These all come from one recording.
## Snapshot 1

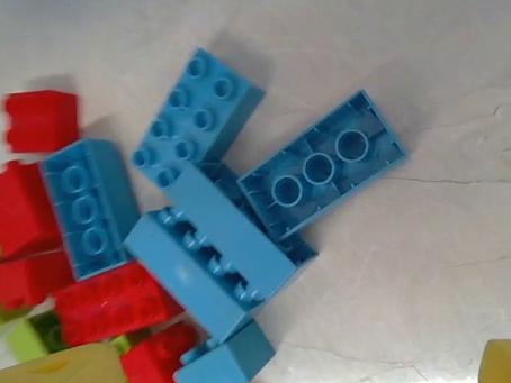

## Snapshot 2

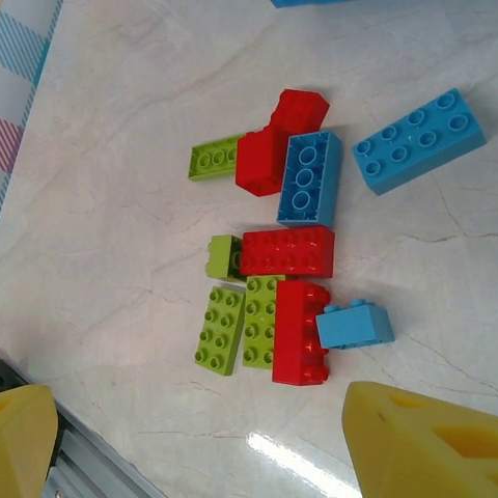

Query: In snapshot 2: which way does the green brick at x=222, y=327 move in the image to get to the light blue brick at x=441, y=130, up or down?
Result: up
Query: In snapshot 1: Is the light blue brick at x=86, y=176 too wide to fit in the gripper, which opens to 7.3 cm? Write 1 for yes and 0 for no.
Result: 0
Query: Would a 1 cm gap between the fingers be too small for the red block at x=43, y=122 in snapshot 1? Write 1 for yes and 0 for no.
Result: 1
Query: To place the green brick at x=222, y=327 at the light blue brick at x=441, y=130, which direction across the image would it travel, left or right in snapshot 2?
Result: right
